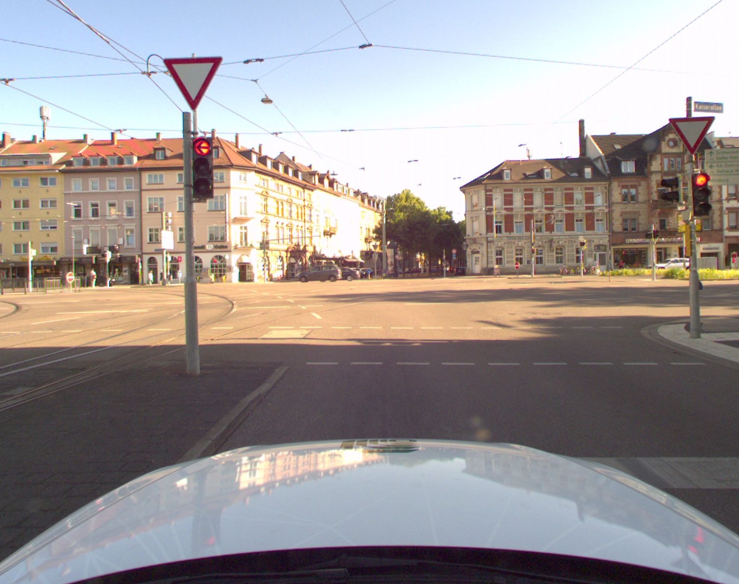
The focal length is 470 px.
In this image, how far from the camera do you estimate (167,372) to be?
21.2 ft

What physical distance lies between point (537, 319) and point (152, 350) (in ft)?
29.5

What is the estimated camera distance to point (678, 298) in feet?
56.4

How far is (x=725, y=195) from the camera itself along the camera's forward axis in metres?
56.0

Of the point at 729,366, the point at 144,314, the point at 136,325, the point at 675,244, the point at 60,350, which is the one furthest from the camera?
the point at 675,244

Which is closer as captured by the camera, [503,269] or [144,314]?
[144,314]

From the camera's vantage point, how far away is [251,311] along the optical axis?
584 inches

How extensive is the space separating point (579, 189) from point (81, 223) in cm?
6215

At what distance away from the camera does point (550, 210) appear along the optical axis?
2233 inches

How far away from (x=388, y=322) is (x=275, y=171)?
5842 cm

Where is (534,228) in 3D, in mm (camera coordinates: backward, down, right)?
(-56757, -7771, 20345)

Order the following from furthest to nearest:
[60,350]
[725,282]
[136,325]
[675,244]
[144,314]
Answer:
[675,244], [725,282], [144,314], [136,325], [60,350]

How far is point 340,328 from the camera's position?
1069 centimetres

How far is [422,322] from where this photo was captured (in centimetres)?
1183

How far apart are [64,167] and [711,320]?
67.7 metres

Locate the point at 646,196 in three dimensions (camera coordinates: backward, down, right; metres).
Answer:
(-56.24, -11.62, 33.99)

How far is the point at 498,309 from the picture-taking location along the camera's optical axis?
1461 cm

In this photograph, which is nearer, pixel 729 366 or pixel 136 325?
pixel 729 366

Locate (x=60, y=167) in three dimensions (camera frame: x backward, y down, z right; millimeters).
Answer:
(-57580, -15417, -38424)

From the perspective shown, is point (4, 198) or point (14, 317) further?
point (4, 198)

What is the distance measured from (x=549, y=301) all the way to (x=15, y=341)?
15.6 meters

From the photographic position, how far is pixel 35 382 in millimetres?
6062

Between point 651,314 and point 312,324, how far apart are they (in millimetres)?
9327
